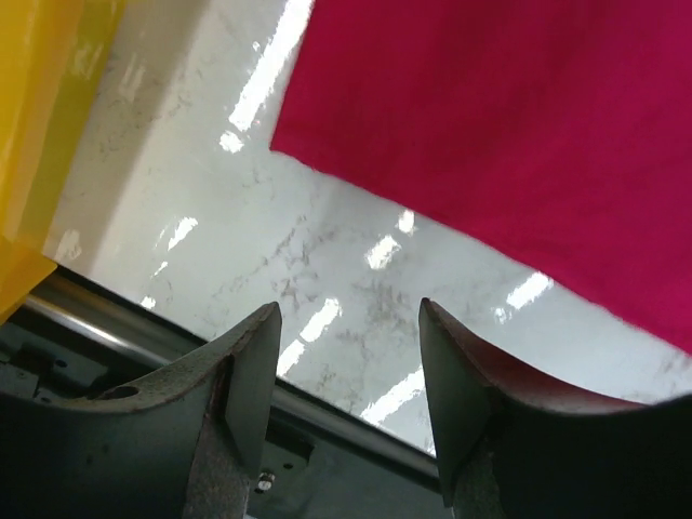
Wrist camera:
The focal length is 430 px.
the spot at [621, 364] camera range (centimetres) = 20
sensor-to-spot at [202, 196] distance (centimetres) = 17
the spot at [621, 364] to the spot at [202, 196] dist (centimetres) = 21
